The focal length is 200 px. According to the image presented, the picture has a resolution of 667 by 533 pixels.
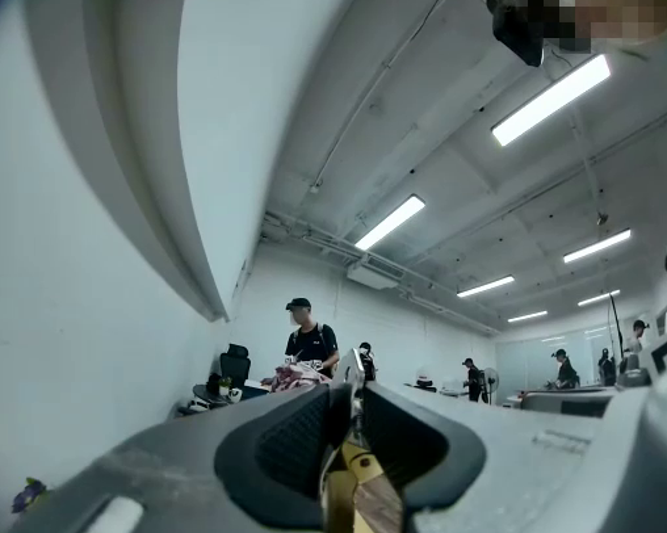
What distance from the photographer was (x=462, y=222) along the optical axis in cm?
244.9

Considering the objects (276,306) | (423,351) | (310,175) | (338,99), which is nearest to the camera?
(338,99)

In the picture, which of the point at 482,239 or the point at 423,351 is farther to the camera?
the point at 423,351

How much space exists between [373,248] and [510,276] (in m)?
2.309

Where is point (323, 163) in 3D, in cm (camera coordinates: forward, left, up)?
(201.2, 10.6, 111.2)

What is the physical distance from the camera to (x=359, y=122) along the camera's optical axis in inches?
65.41

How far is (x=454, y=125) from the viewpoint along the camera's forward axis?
4.721 feet

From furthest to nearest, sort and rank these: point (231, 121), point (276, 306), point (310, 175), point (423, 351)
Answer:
point (423, 351), point (276, 306), point (310, 175), point (231, 121)

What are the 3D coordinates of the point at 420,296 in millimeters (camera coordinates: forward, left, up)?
(3786, -1776, -588)

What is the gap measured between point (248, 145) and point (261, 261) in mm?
2430

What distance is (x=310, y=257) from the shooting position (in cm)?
344.0

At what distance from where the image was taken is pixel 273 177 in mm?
2236

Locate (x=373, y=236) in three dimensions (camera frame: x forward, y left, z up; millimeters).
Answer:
(2439, -500, 373)

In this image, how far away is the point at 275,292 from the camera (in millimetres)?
2981

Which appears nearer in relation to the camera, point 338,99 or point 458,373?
point 338,99

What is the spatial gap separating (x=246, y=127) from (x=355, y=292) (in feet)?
10.294

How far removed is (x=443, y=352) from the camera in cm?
385.0

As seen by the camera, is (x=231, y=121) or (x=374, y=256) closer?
(x=231, y=121)

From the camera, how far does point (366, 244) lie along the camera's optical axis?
8.540 ft

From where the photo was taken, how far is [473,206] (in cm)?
219.2

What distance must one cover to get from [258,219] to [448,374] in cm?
481.1

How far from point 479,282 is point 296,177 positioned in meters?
4.026

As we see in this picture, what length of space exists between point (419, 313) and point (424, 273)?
2.919 feet
